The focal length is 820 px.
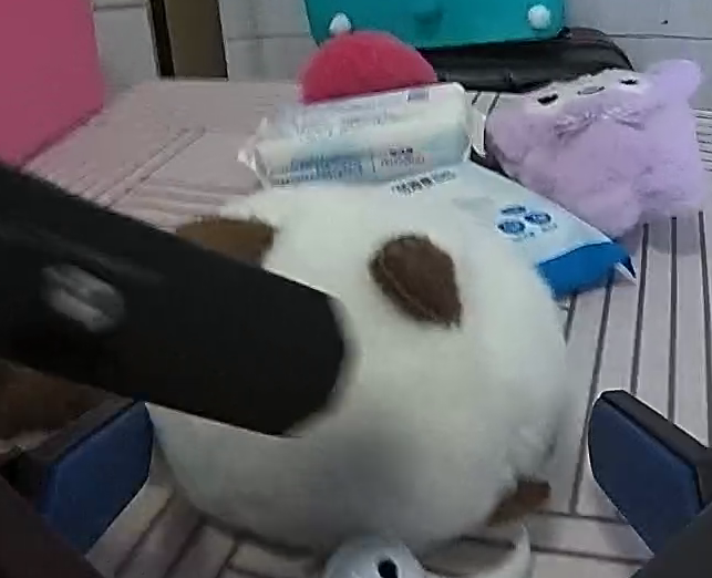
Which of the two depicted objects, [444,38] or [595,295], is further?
[444,38]

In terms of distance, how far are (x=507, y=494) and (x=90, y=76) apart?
345 millimetres

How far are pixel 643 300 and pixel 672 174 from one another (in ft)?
0.132

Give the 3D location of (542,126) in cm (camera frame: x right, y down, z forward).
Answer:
(6.5, -5.6, 27.9)

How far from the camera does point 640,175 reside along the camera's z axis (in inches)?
9.48

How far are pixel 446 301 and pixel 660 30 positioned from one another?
1.005 m

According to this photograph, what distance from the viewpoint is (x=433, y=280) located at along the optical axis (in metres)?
0.133

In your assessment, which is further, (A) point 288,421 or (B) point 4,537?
(A) point 288,421

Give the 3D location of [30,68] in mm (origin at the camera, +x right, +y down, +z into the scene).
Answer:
(-155, -102, 360)

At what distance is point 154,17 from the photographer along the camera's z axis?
3.000 feet

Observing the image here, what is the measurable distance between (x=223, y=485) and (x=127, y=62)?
1300 millimetres

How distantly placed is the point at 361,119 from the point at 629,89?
9.9cm

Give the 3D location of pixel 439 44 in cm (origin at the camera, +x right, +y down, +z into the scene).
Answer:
(9.4, -27.5, 90.2)

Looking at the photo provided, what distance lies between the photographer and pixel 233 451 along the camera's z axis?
13.9 centimetres

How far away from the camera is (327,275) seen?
0.136m

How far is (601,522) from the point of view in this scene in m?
0.164

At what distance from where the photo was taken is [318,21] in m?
0.917

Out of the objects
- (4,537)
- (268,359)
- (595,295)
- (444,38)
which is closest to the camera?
(4,537)

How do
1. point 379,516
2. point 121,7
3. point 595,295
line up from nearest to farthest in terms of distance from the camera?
point 379,516 < point 595,295 < point 121,7

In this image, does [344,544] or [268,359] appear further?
[344,544]

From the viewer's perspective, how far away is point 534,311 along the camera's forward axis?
14.2 cm

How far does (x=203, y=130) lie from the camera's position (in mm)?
385

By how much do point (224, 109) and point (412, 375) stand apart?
303mm
